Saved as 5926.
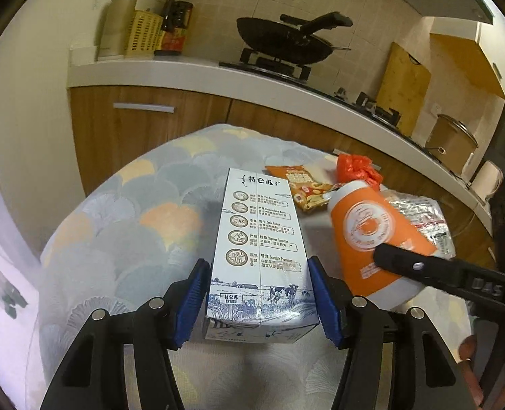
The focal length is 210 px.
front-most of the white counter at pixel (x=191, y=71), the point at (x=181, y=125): The white counter at pixel (x=191, y=71)
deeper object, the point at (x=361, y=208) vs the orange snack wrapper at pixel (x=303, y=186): The orange snack wrapper at pixel (x=303, y=186)
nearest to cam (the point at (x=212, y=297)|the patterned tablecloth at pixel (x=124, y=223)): The point at (x=212, y=297)
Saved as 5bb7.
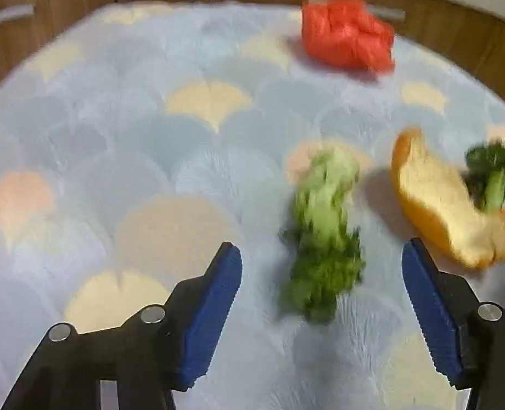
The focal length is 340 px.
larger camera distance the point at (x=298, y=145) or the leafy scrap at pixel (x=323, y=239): The point at (x=298, y=145)
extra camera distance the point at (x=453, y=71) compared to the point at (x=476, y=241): 15.2 centimeters
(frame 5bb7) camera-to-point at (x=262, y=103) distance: 23.0 centimeters
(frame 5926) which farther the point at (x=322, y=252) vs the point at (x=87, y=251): The point at (x=322, y=252)
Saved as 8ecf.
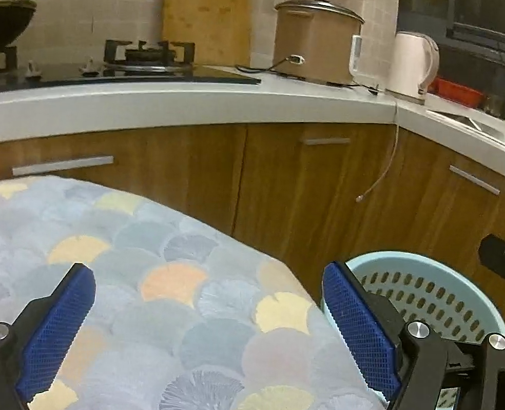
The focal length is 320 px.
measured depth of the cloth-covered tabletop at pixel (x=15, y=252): 22.2 centimeters
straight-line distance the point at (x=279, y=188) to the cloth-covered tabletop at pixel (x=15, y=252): 49.1 centimeters
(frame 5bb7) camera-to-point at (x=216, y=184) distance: 18.4 centimeters
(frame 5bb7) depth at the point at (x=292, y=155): 20.5 centimeters
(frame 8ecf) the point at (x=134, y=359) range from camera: 17.6 centimeters
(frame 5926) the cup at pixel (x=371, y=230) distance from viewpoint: 14.1 centimeters
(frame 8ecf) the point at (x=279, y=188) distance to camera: 62.9 centimeters
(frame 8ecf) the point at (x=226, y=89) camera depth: 46.6 centimeters
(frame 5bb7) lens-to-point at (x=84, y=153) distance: 18.5 centimeters
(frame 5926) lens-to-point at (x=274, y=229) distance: 13.0 centimeters
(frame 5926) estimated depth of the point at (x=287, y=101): 34.3 centimeters
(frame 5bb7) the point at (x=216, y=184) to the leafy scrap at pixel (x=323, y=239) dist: 6.8 centimeters
